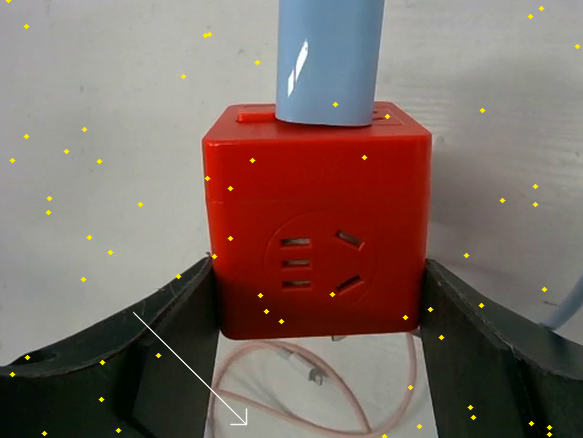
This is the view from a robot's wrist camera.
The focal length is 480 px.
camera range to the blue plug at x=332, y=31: 0.11 metres
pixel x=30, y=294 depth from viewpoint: 0.41 metres
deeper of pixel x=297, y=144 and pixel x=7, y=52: Pixel x=7, y=52
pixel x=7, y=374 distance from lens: 0.06 metres
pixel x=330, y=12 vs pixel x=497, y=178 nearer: Pixel x=330, y=12
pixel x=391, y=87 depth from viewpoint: 0.22 metres
